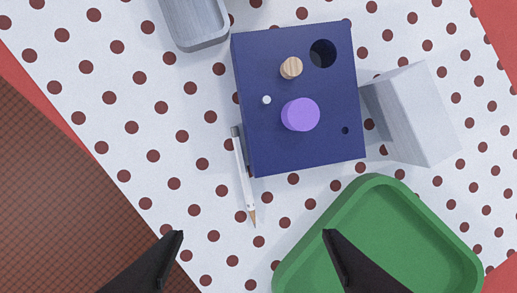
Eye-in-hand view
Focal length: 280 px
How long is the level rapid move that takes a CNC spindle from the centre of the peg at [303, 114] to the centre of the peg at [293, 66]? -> 3 centimetres
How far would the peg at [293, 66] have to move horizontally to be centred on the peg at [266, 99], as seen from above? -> 3 centimetres
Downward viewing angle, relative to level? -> 81°
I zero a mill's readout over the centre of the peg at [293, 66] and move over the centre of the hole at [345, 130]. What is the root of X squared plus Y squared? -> 6 centimetres
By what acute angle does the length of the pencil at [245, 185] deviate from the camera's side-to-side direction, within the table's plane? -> 78°
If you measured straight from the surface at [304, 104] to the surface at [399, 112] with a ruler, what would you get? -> 8 centimetres
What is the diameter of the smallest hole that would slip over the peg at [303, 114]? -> 2 centimetres
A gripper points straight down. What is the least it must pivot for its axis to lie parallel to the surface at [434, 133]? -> 90°
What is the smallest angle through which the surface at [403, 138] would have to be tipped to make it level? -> 90°
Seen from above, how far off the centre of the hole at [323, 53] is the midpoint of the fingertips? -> 12 centimetres
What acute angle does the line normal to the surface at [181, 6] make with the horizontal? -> 90°
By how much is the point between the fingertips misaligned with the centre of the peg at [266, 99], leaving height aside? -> 7 centimetres
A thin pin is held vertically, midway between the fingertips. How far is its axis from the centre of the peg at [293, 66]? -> 10 centimetres
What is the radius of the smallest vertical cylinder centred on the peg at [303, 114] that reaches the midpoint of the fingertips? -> 7 centimetres
